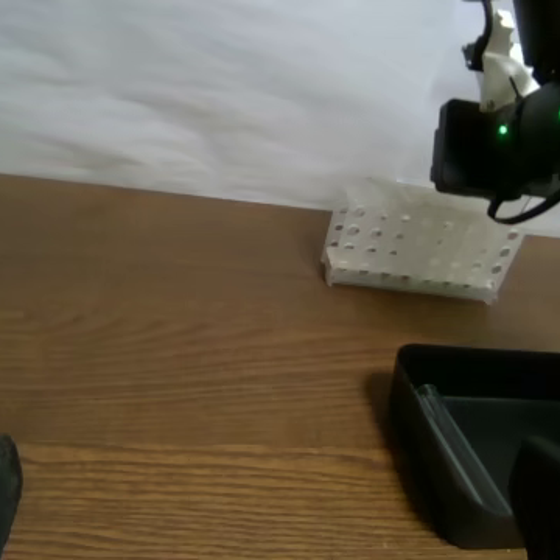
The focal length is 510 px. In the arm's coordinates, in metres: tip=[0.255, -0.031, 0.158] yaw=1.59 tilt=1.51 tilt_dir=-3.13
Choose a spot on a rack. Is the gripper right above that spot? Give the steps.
Rack: at (420, 260)
Where the gripper would land: below the picture
Error right in the picture ≈ 0.165 m
Error up in the picture ≈ 0.375 m
Picture right, in the arm's axes = (cos(yaw), sin(yaw)) = (cos(1.59), sin(1.59)) = (-0.019, 1.000)
Picture up, in the arm's axes = (-sin(yaw), cos(yaw)) = (-1.000, -0.019)
Move = error right × picture right + error up × picture up = 0.165 × (-0.019, 1.000) + 0.375 × (-1.000, -0.019) = (-0.378, 0.158) m
Goal = tip + move = (0.255, -0.031) + (-0.378, 0.158) = (-0.123, 0.127) m
Length of the move = √((-0.378)² + 0.158²) = 0.410 m
Lined up (within 0.02 m)? 0.410 ≥ 0.02, so no
